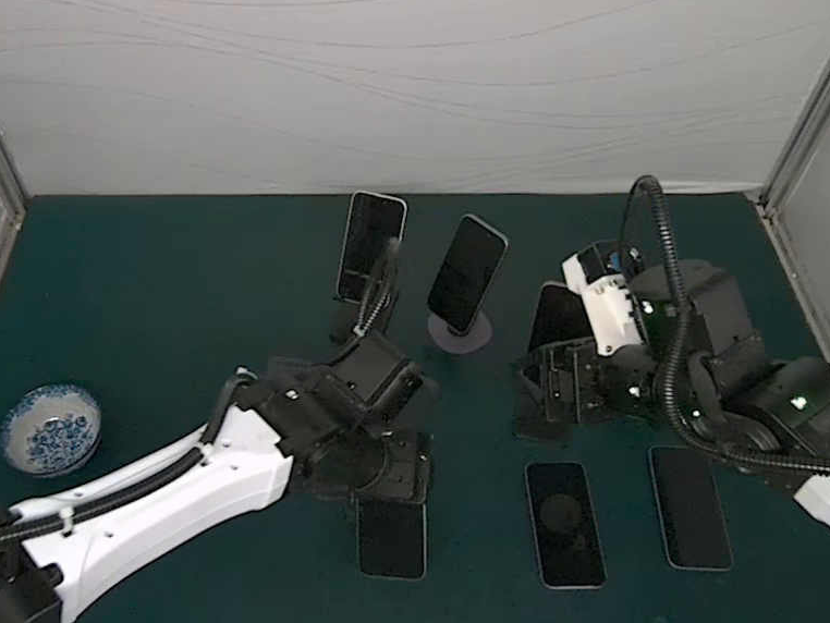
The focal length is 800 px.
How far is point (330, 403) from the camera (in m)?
0.64
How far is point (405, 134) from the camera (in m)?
1.16
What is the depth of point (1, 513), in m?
0.45
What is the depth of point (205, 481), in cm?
51.6
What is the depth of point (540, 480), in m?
0.93
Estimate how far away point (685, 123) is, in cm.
117.4
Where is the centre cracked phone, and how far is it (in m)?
(569, 544), 0.886 m
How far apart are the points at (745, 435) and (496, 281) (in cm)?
48.5
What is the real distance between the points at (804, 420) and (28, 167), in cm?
111.4
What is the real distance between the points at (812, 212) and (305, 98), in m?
0.78
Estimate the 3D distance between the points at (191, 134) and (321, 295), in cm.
32.1
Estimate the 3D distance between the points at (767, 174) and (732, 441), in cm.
89.8
